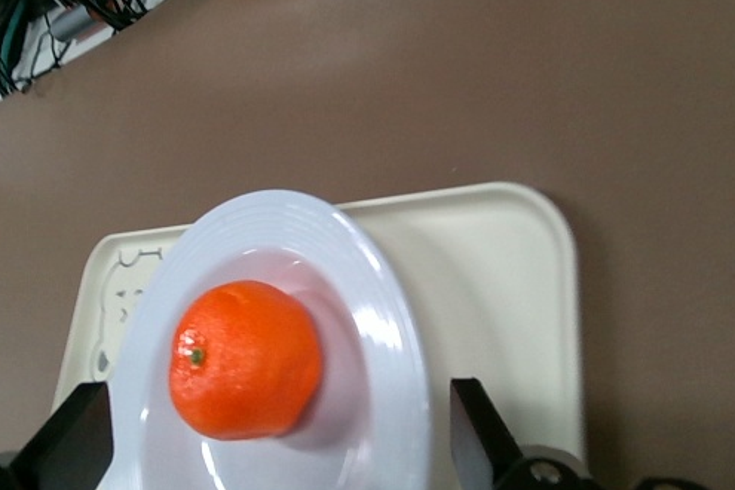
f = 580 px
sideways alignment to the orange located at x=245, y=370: 0.8 in to the left
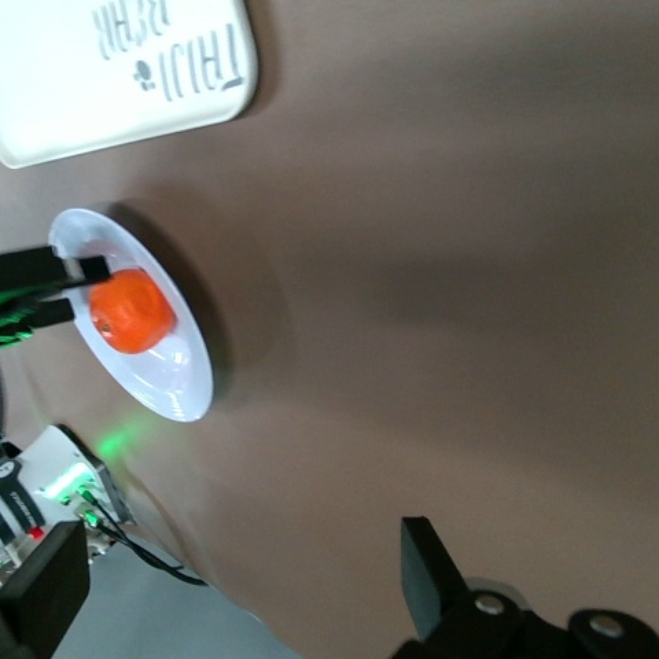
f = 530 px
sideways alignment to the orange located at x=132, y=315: 4.3 in to the left
